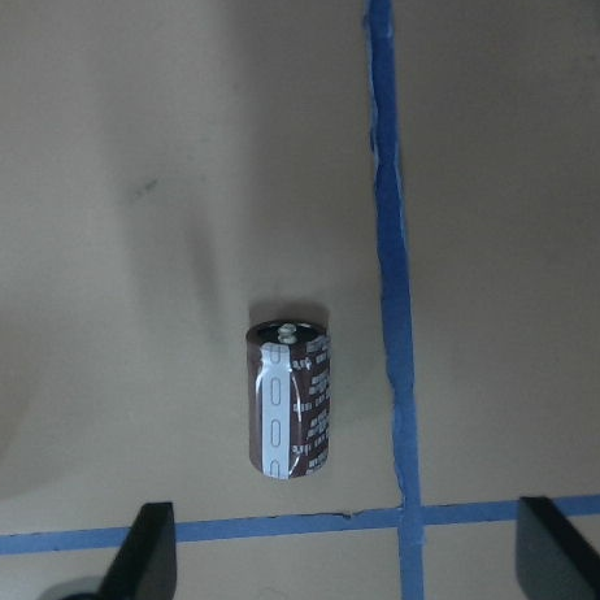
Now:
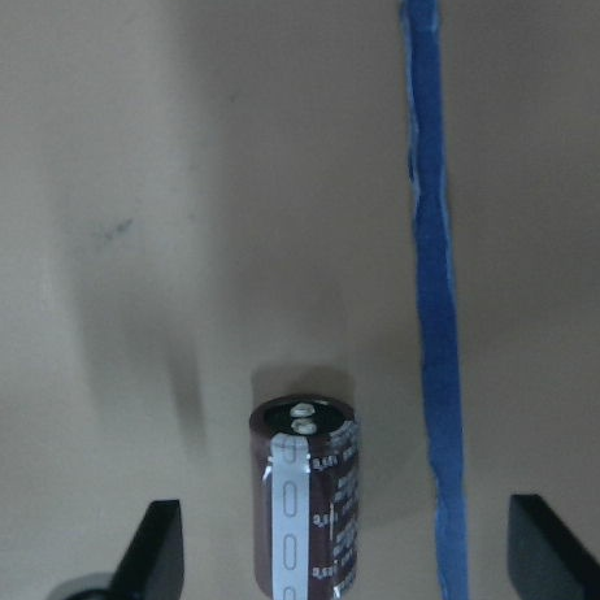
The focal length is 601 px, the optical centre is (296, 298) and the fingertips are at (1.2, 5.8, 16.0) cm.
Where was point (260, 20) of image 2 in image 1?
[258, 26]
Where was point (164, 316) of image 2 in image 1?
[181, 255]
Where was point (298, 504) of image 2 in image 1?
[281, 395]
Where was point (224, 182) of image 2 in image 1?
[228, 151]
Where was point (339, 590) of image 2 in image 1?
[313, 465]
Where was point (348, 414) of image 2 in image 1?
[322, 332]
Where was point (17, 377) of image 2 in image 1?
[68, 302]
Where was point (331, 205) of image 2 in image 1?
[311, 170]
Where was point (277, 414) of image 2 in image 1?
[267, 332]
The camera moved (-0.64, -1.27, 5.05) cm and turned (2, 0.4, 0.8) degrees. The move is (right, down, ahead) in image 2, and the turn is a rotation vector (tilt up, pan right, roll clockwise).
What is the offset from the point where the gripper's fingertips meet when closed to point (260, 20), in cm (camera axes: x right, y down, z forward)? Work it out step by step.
Same point in image 1: (258, 26)
Lens distortion: small
Corrected for the turn = (258, 26) rotated by (-2, -0.4, -0.8) degrees = (251, 51)
Parallax in y = 51 − 20 = 31 px
Pixels from centre = 51 − 298 = -247 px
Depth = (focal length × move down − pixels from centre × move ahead) ÷ parallax = (601 × (-1.27) − (-247) × 5.05) ÷ 31 = (-763.27 − (-1247.35)) ÷ 31 = 484.08 ÷ 31 = 15.6 cm
Right of the camera = (x − centre x) × depth ÷ focal length = (260 − 296) × 15.6 ÷ 601 = -0.9 cm
Down from the camera = (y − centre y) × depth ÷ focal length = (20 − 298) × 15.6 ÷ 601 = -7.2 cm
Offset = (right, down, depth) − fingertips = (-0.9, -7.2, 15.6) − (1.2, 5.8, 16.0) = (-2.1, -13.0, -0.4) cm
Between the fingers? no
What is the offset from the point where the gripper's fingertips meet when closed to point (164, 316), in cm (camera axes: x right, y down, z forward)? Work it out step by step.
Same point in image 1: (181, 255)
Lens distortion: small
Corrected for the turn = (181, 255) rotated by (-2, -0.4, -0.8) degrees = (176, 278)
Parallax in y = 278 − 316 = -38 px
Pixels from centre = 278 − 298 = -20 px
Depth = (focal length × move down − pixels from centre × move ahead) ÷ parallax = (601 × (-1.27) − (-20) × 5.05) ÷ (-38) = (-763.27 − (-101)) ÷ (-38) = -662.27 ÷ (-38) = 17.4 cm
Right of the camera = (x − centre x) × depth ÷ focal length = (164 − 296) × 17.4 ÷ 601 = -3.8 cm
Down from the camera = (y − centre y) × depth ÷ focal length = (316 − 298) × 17.4 ÷ 601 = 0.5 cm
Offset = (right, down, depth) − fingertips = (-3.8, 0.5, 17.4) − (1.2, 5.8, 16.0) = (-5.0, -5.3, 1.4) cm
Between the fingers? no
